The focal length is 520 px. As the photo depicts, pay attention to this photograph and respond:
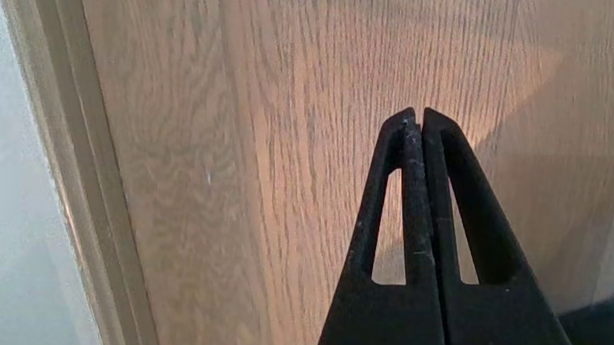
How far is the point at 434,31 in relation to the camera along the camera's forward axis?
431 millimetres

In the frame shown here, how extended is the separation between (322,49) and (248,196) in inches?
6.70

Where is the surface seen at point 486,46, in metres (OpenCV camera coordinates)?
(0.156, -0.110, 0.431)

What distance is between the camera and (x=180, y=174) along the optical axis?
1.730 feet

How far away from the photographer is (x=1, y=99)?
396 millimetres

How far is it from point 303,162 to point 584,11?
0.939 ft

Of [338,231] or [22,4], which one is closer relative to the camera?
[22,4]

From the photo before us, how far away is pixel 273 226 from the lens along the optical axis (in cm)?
54.7

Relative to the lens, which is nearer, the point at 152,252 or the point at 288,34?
the point at 288,34

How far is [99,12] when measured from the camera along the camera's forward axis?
18.03 inches

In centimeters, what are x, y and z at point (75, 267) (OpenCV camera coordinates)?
(-20.7, 8.5, 50.0)

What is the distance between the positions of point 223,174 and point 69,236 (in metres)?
0.14

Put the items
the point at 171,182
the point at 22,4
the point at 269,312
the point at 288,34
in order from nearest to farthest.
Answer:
1. the point at 22,4
2. the point at 288,34
3. the point at 171,182
4. the point at 269,312

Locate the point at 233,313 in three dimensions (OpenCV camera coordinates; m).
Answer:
(-0.081, 0.160, 0.608)

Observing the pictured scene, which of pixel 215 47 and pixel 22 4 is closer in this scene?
pixel 22 4

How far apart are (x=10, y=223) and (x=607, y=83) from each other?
1.644 ft

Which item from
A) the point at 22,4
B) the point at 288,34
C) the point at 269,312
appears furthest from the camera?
the point at 269,312

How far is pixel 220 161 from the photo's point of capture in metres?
0.52

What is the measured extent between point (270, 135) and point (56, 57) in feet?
0.60

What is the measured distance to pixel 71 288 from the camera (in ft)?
1.64

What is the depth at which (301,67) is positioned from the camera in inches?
18.18

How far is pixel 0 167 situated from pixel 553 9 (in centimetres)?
44.6

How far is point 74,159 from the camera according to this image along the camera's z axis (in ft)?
1.51
